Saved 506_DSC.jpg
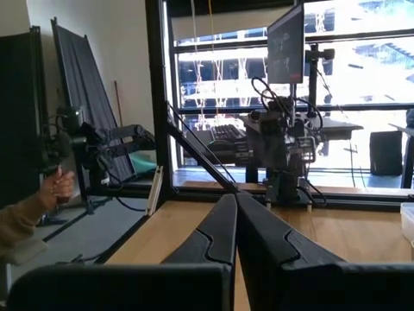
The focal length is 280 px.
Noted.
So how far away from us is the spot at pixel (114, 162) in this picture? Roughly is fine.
Somewhere near 1.0m.
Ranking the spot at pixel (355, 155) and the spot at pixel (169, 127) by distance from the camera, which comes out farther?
The spot at pixel (355, 155), it's more distant.
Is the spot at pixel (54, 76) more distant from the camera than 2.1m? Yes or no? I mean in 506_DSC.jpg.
yes
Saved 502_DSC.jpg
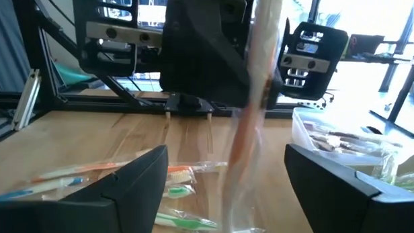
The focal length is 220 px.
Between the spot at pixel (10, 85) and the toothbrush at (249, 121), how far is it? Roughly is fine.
3.2m or so.
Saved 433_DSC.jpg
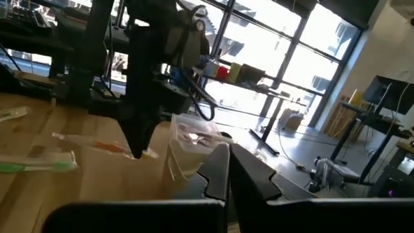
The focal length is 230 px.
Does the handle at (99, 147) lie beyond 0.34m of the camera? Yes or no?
yes
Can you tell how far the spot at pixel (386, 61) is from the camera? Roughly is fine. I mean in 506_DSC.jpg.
That's 3.1m.
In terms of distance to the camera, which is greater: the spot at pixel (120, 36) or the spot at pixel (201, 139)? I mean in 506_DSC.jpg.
The spot at pixel (120, 36) is further away.
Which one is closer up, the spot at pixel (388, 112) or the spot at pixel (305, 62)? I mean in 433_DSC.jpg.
Looks like the spot at pixel (388, 112).
